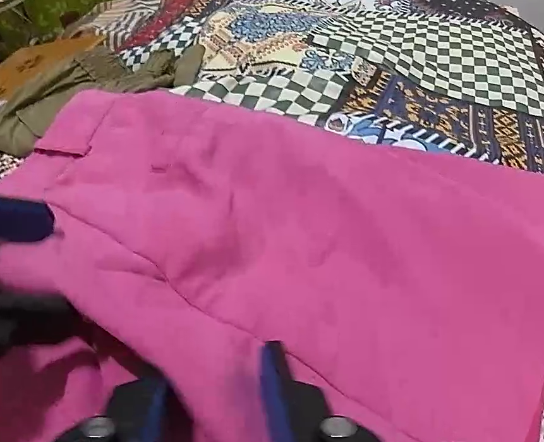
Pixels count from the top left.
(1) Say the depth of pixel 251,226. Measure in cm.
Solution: approximately 17.8 centimetres
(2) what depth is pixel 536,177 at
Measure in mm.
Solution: approximately 231 millimetres
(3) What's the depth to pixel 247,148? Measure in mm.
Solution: approximately 204 millimetres
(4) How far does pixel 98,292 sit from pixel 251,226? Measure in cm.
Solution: approximately 7.5 centimetres
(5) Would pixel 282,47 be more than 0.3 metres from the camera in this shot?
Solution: yes
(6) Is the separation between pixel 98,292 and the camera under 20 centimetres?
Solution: yes
